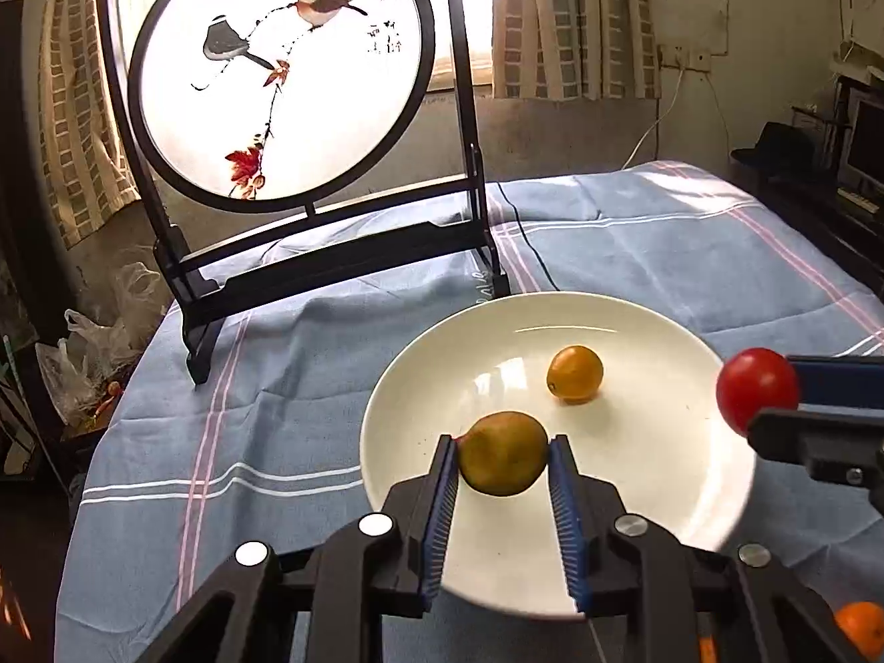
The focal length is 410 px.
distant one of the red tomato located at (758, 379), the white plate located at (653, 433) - The white plate.
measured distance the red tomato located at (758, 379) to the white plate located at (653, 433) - 16.4 cm.
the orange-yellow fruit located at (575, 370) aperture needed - 3.7 cm.
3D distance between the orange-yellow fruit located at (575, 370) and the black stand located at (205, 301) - 40.3 cm.
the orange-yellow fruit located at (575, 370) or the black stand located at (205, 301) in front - The orange-yellow fruit.
